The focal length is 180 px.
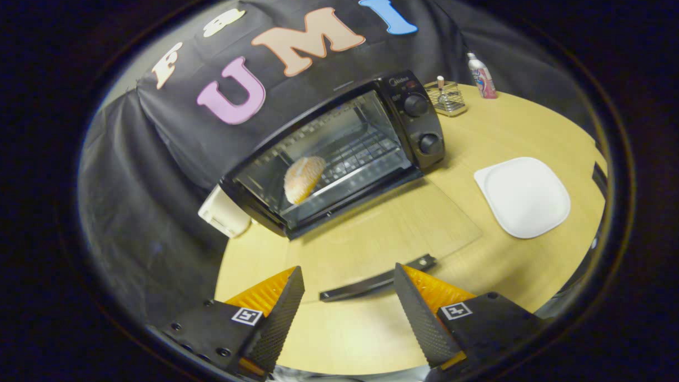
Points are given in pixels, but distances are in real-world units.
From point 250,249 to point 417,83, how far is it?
515 millimetres

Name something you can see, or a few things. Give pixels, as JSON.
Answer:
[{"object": "toaster oven", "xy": [344, 152]}]

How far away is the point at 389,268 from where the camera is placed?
0.671 ft

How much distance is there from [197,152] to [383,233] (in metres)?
0.925

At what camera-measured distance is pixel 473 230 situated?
0.575 ft

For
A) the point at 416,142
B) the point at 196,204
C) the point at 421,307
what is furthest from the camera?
the point at 196,204

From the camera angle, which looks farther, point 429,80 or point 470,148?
point 429,80

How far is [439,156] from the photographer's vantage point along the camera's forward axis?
0.842 feet

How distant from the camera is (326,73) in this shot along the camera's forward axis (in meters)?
0.535

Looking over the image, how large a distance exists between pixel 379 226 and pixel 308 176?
0.138 metres

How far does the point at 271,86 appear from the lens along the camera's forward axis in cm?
54.8

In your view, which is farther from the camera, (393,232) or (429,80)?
(429,80)

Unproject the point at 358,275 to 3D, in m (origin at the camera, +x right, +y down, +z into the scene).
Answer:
(0.024, 0.130, 0.219)

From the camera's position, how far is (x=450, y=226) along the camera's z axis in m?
0.199

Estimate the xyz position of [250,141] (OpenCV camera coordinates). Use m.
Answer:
(-0.384, -0.249, 0.696)

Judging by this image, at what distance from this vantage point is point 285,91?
0.570 m

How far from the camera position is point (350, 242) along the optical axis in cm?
26.7
